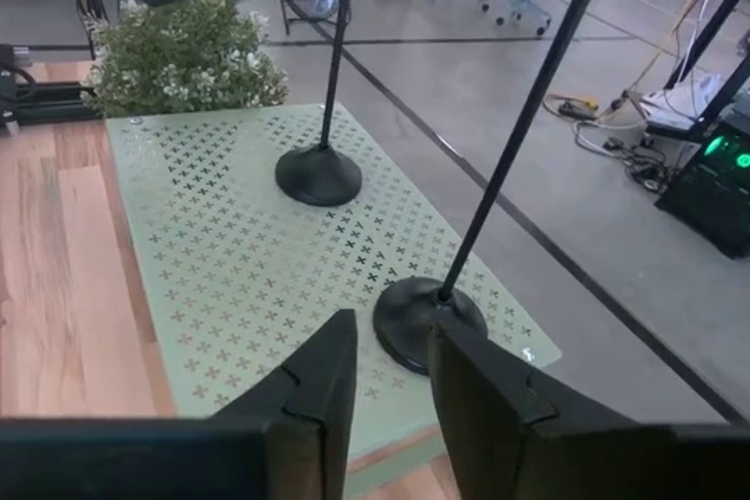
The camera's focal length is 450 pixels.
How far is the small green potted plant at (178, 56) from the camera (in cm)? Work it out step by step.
Actual span ≈ 14.3 cm
Opposite edges: (95, 62), (258, 51)
Span in pixels = sqrt((258 - 95)^2 + (62 - 51)^2) = 163 px
Distance = focal length * actual span / span in pixels = 450 * 14.3 / 163 = 39.5 cm
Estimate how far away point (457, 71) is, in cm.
316.7
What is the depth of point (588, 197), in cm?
227.2
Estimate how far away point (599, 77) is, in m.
3.56
